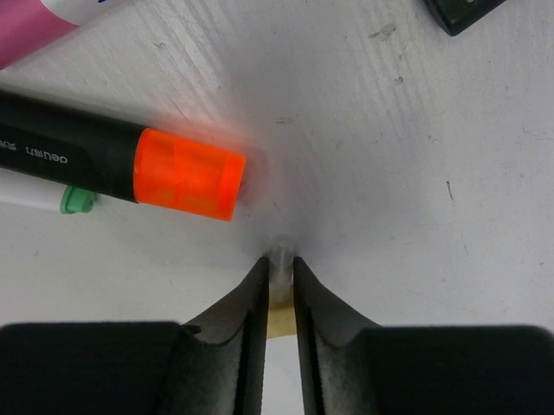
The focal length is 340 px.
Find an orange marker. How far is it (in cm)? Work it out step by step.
Location: (130, 162)
Opposite edges: (106, 194), (124, 121)
Apparent size = sqrt((124 - 106)**2 + (194 - 121)**2) = 75 px
Actual size ~ 2.4 cm
Depth = focal length * actual size / apparent size = 340 * 2.4 / 75 = 10.9 cm
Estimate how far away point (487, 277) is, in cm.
15.6
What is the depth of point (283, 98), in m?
0.105
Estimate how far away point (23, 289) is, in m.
0.162
